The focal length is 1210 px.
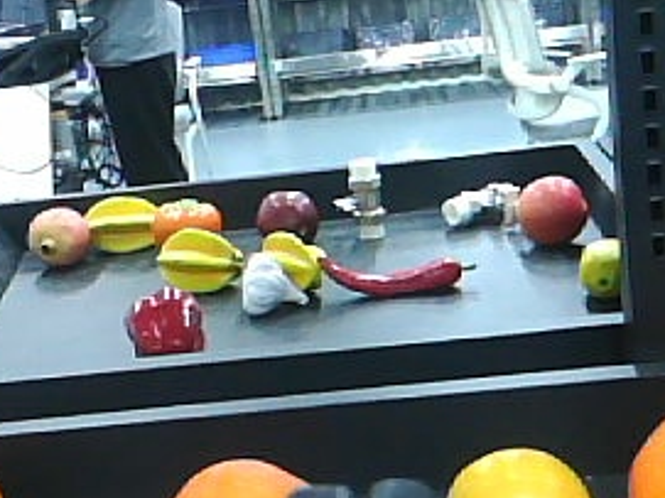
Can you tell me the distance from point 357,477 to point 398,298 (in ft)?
1.452

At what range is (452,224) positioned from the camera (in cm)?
148.3

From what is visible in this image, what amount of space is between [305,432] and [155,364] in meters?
0.167

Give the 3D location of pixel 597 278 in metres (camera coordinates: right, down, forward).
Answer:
(0.255, 0.029, 1.162)

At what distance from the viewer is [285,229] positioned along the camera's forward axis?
4.788 feet

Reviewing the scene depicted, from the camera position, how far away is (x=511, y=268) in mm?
1309

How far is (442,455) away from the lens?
818mm

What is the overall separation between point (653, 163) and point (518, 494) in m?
0.260

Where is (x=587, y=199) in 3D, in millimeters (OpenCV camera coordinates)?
(302, -58, 1434)

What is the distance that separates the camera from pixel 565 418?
2.643 ft

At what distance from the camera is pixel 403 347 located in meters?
0.911

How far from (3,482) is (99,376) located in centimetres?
12.0

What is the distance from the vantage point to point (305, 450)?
2.695 ft

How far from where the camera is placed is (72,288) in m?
1.442

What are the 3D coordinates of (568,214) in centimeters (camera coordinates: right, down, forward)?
(25.8, -3.7, 132.6)

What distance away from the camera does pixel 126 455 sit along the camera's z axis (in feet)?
2.715

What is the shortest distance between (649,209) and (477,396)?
6.61 inches

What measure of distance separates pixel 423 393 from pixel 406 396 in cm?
1.2
